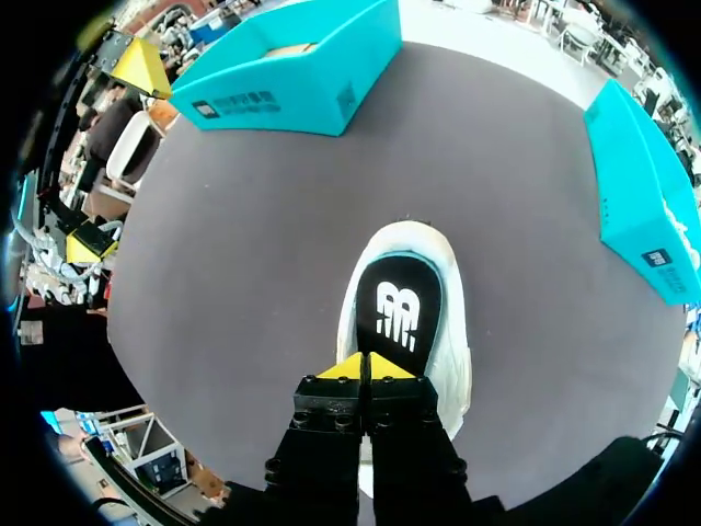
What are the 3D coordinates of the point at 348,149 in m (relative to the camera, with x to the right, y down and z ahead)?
(-0.024, -0.156, 0.272)

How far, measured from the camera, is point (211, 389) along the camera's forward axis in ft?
0.838

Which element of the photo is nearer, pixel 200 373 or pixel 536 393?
pixel 536 393

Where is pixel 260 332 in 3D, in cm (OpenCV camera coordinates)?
(-13.1, 7.8, 25.5)

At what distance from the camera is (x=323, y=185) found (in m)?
0.269

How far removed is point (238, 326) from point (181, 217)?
24.1cm

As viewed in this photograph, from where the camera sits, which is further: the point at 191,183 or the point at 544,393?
the point at 191,183

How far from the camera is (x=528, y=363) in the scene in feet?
0.672

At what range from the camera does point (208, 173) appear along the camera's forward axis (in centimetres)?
31.0

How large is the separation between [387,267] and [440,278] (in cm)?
3.4

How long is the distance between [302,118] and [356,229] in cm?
17.4

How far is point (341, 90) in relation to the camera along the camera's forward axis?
21.7 centimetres

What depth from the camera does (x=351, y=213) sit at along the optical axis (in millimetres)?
259

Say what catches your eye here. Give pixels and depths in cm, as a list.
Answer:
- insole (397, 312): 15.2 cm

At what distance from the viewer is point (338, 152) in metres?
0.274

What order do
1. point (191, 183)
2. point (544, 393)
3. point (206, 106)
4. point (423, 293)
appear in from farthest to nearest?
point (191, 183) > point (206, 106) > point (544, 393) > point (423, 293)

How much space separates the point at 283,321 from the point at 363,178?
195mm

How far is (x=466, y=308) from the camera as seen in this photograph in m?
0.226
